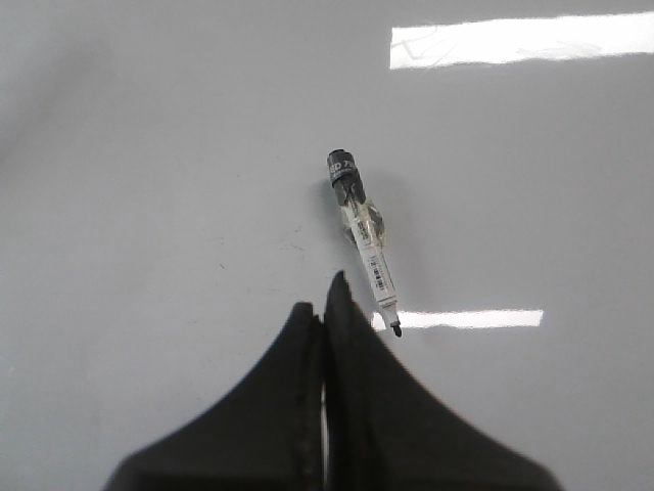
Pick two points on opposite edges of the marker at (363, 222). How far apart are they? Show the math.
Actual size: about 13.6 cm
Endpoints: (340, 149), (399, 336)
Size in pixels = sqrt((399 - 340)^2 + (336 - 149)^2) = 196 px
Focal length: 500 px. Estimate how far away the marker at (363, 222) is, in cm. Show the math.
Depth = focal length * actual size / size in pixels = 500 * 13.6 / 196 = 34.7 cm
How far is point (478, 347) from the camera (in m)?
0.34
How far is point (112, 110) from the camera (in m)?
0.41
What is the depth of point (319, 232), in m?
0.37
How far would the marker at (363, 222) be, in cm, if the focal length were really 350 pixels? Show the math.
Depth = focal length * actual size / size in pixels = 350 * 13.6 / 196 = 24.3 cm
